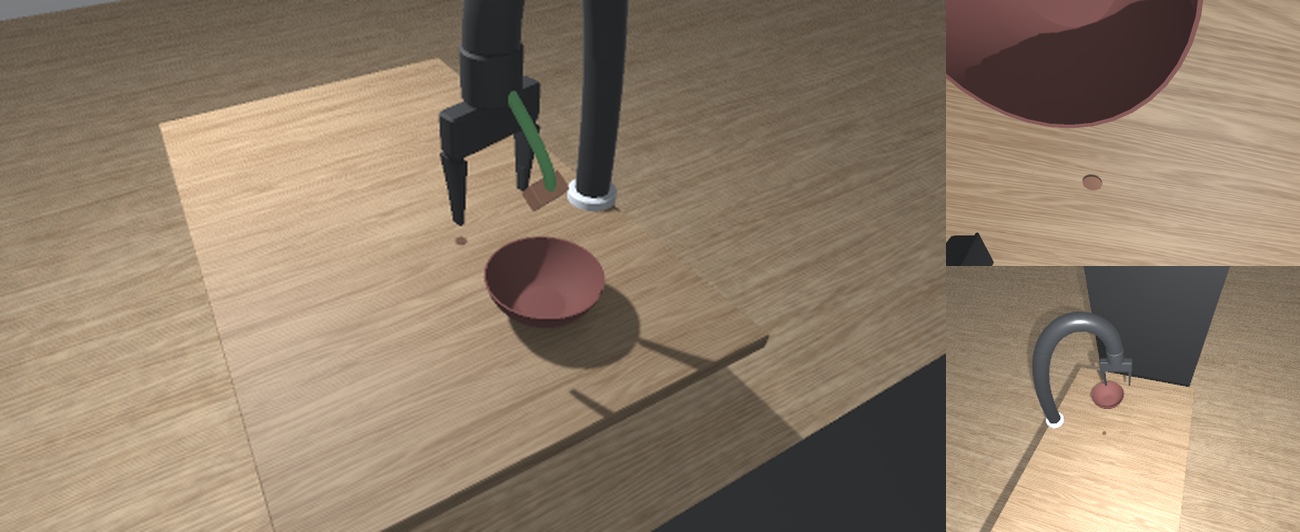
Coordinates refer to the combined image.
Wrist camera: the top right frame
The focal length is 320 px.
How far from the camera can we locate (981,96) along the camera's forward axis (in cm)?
23.1

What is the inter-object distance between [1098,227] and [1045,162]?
112 mm

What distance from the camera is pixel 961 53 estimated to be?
0.763 ft

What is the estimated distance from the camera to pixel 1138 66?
0.774ft

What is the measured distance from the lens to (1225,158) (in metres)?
0.318

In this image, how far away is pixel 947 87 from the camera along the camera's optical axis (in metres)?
0.301

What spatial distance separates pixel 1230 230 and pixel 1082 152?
8.09 inches

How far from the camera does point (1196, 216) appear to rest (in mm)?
370

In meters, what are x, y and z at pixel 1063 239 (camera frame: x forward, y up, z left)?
(0.412, -0.135, 0.075)

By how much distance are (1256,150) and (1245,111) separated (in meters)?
0.048

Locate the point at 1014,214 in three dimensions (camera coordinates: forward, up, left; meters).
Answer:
(0.392, -0.097, 0.127)

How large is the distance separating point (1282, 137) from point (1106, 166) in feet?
0.582

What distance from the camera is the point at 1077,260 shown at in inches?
17.23

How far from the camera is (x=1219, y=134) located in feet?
0.993

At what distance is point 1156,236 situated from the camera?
0.396 metres

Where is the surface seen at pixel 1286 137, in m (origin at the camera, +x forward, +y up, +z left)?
(0.297, -0.004, -0.157)
